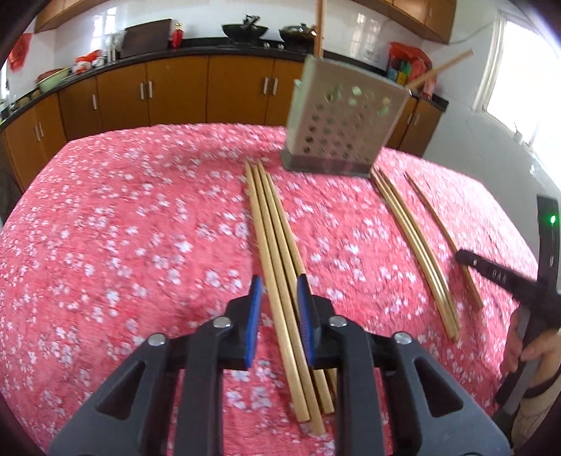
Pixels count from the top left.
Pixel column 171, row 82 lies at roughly 36.8 in from the camera.
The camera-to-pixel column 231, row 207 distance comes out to 8.1 in.
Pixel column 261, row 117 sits 49.8 in from the camera.
